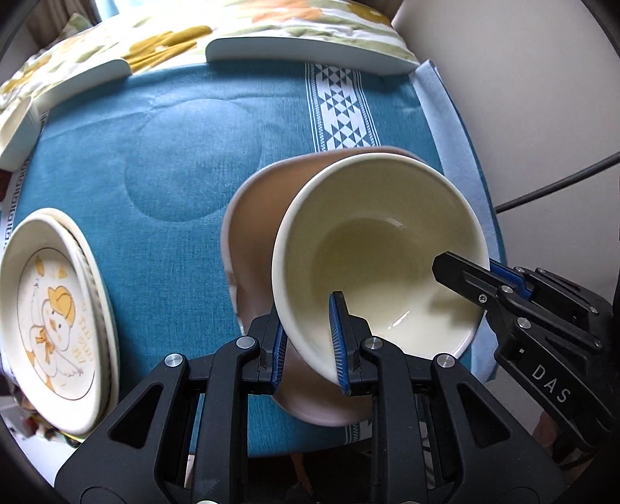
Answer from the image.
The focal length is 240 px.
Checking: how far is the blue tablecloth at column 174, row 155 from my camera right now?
~17.6 cm
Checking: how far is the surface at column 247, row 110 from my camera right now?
~20.1 cm
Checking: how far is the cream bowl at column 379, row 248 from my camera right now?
~14.6 cm
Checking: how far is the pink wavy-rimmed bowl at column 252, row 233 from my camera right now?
~11.6 cm
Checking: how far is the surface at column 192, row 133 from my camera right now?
~18.4 cm
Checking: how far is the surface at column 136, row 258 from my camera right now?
~14.9 cm
